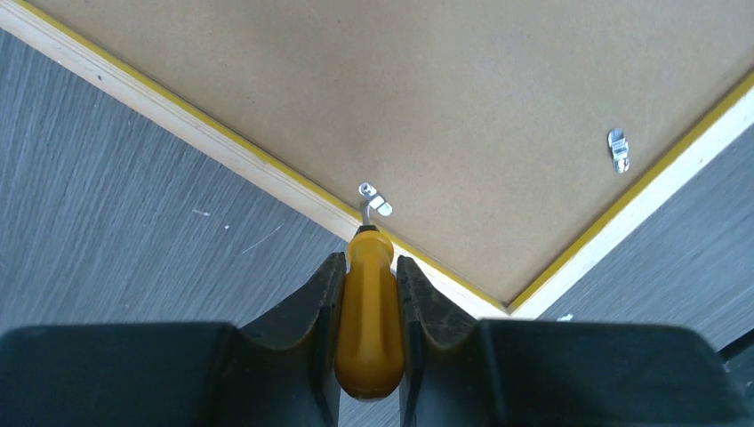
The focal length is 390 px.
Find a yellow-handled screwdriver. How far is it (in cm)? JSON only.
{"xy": [370, 342], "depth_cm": 9.8}
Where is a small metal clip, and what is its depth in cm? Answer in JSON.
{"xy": [616, 138], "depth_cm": 19.5}
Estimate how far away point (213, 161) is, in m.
0.222
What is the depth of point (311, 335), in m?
0.071
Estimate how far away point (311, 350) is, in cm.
6.6
